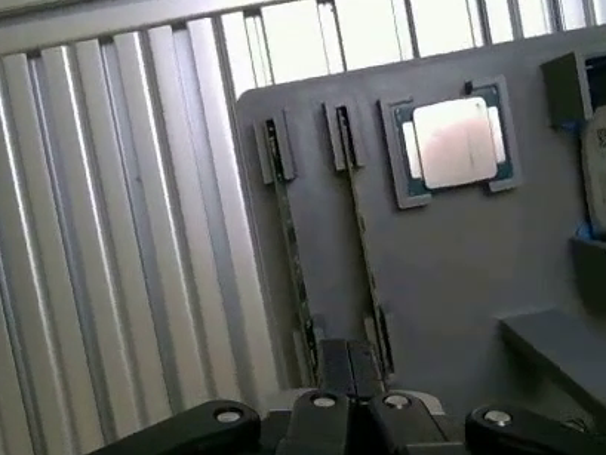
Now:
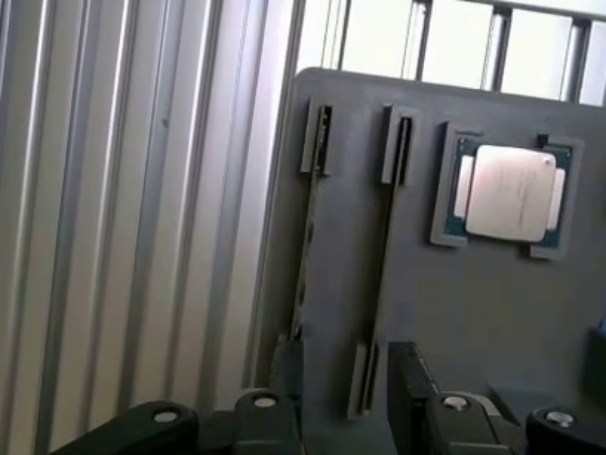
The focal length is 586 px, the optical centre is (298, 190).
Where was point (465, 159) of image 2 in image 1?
[406, 126]
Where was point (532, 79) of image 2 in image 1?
[448, 33]
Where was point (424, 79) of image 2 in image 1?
[349, 67]
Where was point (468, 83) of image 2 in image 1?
[390, 57]
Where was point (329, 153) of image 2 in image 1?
[284, 159]
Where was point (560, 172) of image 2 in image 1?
[493, 110]
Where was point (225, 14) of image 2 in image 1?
[159, 68]
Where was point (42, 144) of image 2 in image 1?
[37, 232]
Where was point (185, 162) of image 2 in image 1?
[166, 207]
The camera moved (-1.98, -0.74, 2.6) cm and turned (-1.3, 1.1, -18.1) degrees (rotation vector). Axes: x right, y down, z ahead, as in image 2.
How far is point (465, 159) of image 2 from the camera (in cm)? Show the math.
In image 1: (406, 126)
Lens distortion: small
With the camera's turn undone = (406, 126) rotated by (1.3, -1.1, 18.1) degrees = (411, 148)
Shift in x = 411 − 465 = -54 px
Pixels from centre = 411 − 298 = 113 px
Depth = (focal length × move right − pixels from centre × move ahead) / shift = (586 × (-1.98) − 113 × 2.6) / (-54) = (-1160.28 − 293.8) / (-54) = -1454.08 / (-54) = 26.9 cm
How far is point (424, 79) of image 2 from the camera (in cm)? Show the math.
In image 1: (349, 67)
Lens distortion: small
With the camera's turn undone = (349, 67) rotated by (1.3, -1.1, 18.1) degrees = (376, 74)
Shift in x = 376 − 424 = -48 px
Pixels from centre = 376 − 298 = 78 px
Depth = (focal length × move right − pixels from centre × move ahead) / shift = (586 × (-1.98) − 78 × 2.6) / (-48) = (-1160.28 − 202.8) / (-48) = -1363.08 / (-48) = 28.4 cm
